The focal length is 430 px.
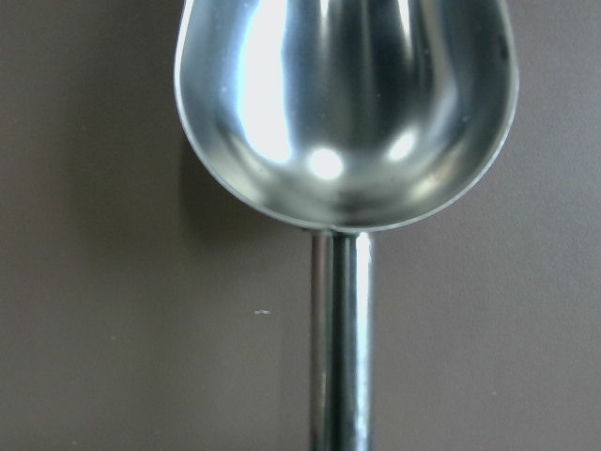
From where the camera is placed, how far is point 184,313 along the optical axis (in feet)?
0.55

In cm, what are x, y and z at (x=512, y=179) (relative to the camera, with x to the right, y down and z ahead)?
(8.1, -1.7, 16.6)

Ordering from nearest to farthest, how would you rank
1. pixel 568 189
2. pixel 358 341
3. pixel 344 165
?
pixel 358 341 < pixel 344 165 < pixel 568 189

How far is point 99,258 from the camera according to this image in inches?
6.59

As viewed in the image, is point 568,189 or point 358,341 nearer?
point 358,341

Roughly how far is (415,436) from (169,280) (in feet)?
0.38

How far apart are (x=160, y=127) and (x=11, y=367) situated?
0.364 ft

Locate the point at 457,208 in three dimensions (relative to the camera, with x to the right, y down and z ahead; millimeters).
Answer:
(60, -6, 167)

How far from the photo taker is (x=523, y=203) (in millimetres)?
167

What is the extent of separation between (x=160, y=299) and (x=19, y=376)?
6.4 cm

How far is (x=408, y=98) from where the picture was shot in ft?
0.47

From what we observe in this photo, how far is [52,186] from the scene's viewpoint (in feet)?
0.54

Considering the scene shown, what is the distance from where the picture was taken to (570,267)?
0.17 metres

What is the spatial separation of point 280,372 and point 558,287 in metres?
0.11

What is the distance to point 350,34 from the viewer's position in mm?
146

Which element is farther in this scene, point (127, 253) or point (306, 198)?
point (127, 253)

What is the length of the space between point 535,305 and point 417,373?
5.3 cm

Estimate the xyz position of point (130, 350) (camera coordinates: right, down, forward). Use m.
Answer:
(-0.067, 0.050, 0.169)

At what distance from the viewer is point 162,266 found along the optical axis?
168mm

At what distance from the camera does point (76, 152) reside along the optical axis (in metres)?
0.17

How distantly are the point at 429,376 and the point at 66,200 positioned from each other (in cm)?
15.6

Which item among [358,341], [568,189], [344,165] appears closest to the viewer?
[358,341]

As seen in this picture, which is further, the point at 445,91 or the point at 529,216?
the point at 529,216
